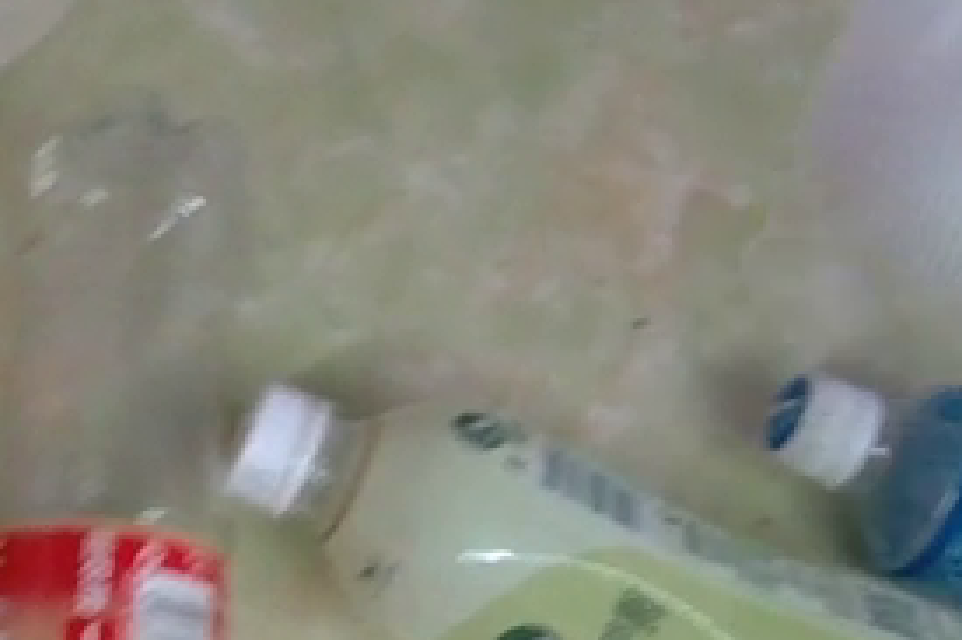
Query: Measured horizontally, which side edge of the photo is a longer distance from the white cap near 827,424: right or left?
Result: left
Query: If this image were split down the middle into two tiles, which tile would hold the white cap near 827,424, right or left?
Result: right
